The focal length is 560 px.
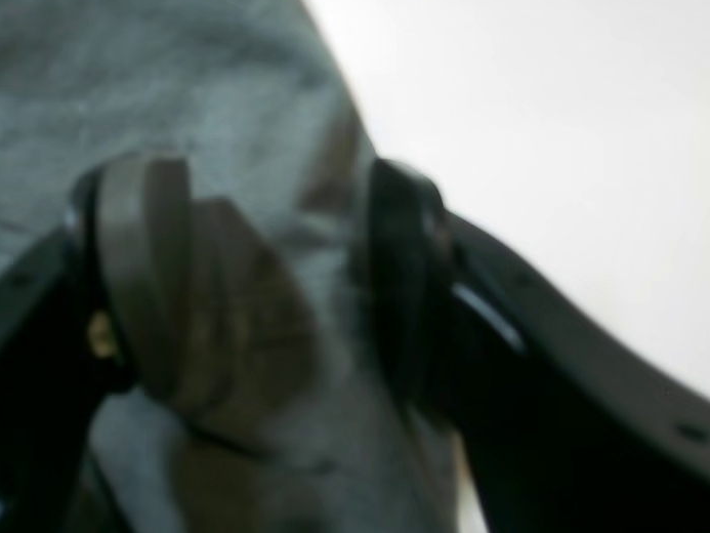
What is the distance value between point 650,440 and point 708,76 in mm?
96

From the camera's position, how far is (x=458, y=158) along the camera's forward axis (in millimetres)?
125

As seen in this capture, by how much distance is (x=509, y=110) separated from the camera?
125 millimetres

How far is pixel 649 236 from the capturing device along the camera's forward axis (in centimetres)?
12.2

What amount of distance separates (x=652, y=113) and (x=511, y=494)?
86mm

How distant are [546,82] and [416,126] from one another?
0.094 ft

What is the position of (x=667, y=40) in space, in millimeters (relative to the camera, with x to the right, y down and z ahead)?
(64, -47, 124)

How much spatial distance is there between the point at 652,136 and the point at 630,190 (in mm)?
12

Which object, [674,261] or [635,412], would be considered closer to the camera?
[635,412]

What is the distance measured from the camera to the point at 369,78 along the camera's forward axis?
127 mm

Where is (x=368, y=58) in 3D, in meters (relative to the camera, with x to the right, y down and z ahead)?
(0.003, -0.047, 0.127)

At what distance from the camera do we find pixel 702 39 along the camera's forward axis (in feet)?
0.407

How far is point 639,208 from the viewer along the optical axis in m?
0.123

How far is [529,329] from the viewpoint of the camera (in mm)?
75

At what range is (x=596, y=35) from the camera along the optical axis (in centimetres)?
12.5

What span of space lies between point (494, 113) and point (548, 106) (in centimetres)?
1.1

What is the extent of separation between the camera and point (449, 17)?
0.127 metres

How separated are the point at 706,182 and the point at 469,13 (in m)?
0.060

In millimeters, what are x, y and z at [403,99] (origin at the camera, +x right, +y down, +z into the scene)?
(10, -37, 126)
